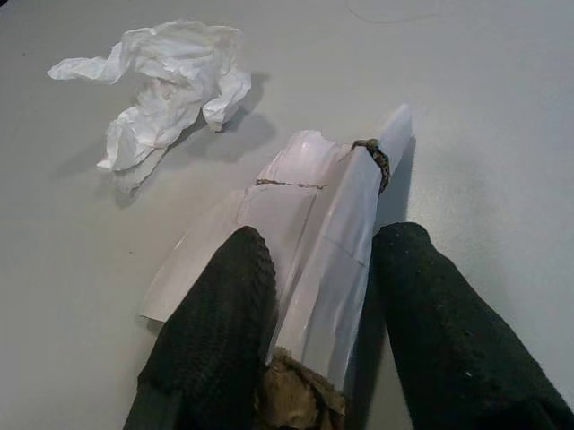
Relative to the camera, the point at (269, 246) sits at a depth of 0.101 m.
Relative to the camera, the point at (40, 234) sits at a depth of 0.165 m.
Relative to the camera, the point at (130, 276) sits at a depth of 0.135 m.
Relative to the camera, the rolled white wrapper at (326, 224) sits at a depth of 0.087 m.
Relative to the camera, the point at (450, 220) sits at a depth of 0.107 m.
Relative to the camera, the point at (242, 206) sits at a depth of 0.123 m.
